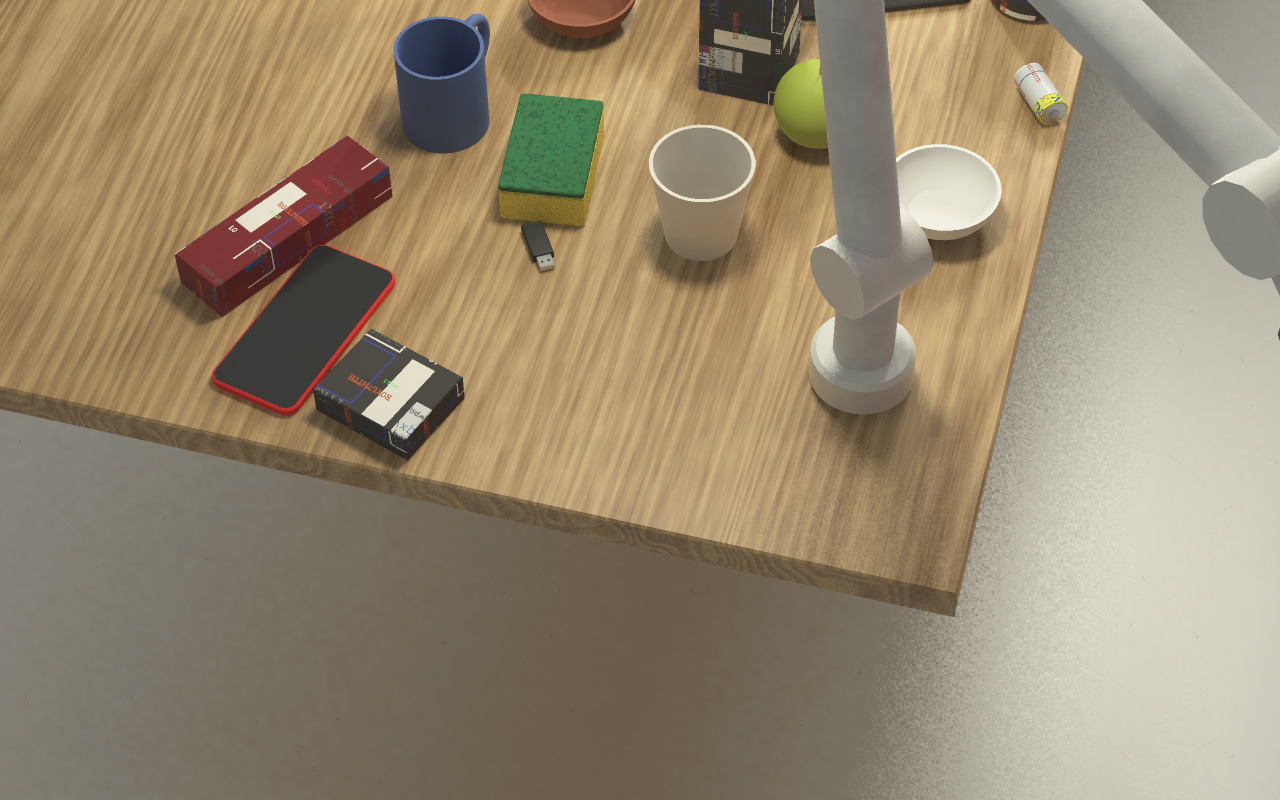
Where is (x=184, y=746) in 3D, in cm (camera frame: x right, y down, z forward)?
(-44.2, 33.6, 250.8)

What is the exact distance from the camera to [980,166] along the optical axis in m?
2.091

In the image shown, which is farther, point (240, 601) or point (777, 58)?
point (240, 601)

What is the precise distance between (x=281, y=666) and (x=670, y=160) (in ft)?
2.561

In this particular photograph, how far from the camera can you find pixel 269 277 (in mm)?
2051

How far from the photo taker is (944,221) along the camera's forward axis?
2087mm

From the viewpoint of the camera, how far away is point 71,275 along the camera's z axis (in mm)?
2064

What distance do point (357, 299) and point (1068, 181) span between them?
3.880 ft

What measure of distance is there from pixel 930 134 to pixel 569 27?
318 mm

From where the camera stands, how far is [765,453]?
1.947 m

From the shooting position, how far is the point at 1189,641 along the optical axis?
2573 millimetres

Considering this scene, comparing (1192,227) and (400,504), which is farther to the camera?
(1192,227)

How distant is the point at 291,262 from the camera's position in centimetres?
206.1

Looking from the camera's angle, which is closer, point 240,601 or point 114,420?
point 114,420

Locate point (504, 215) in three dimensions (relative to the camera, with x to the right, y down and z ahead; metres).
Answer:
(-0.110, -0.149, 2.093)

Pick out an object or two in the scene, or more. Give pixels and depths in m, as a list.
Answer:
- sponge [551, 159]: 2.084 m
- bowl [947, 190]: 2.108 m

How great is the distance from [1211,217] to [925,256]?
0.455 m

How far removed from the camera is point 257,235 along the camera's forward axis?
2.039 meters
